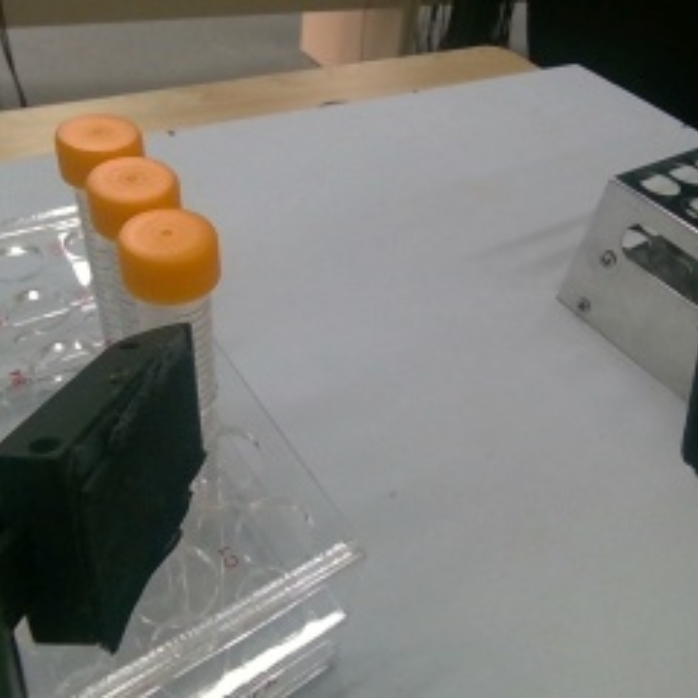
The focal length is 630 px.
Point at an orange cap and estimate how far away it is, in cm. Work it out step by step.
Location: (167, 239)
Opposite edges: (120, 257), (219, 257)
Size in the image = 219 − 120 = 99 px
Actual size ≈ 2.0 cm
Depth = focal length × actual size ÷ size in the image = 630 × 2.0 ÷ 99 = 12.7 cm
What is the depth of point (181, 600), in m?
0.13
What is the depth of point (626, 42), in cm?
120.5
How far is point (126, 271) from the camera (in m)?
0.13
